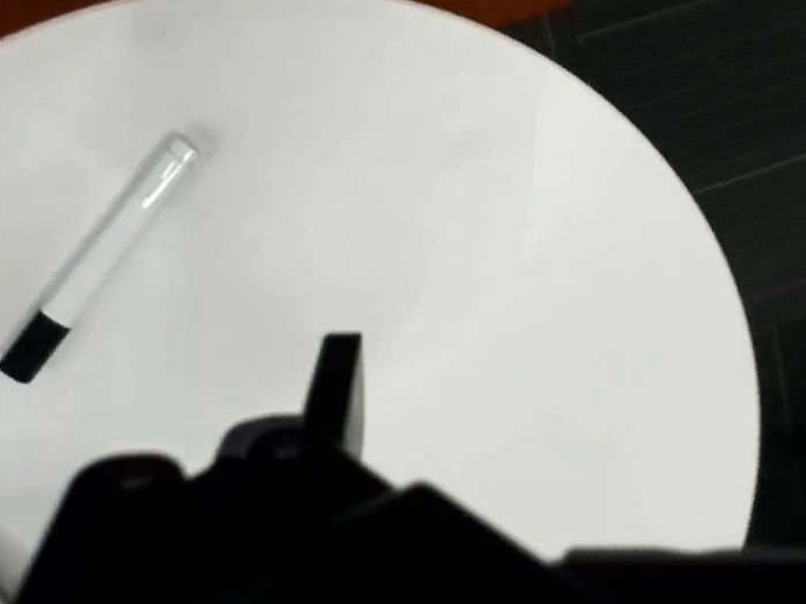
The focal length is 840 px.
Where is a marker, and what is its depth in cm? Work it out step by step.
Position in the image: (109, 241)
Endpoints: (8, 375), (186, 138)
Size in the image = sqrt((186 - 8)**2 + (375 - 138)**2) = 296 px
Physical size ~ 14.0 cm
Distance from the camera = focal length * physical size / size in the image = 840 * 14.0 / 296 = 39.7 cm
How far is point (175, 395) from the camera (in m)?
0.449
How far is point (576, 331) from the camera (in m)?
0.502
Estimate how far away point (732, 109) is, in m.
1.369
